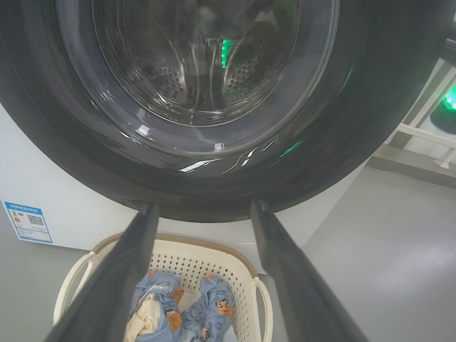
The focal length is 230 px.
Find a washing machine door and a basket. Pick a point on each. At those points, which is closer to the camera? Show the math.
Washing machine door: pixel (50, 119), depth ≈ 28.8 cm
Basket: pixel (240, 270), depth ≈ 44.2 cm
Compare the depths: 28.8 < 44.2
Closer to the camera: washing machine door
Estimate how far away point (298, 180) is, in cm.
32.0
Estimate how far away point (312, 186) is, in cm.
32.1
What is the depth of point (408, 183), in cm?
126.3
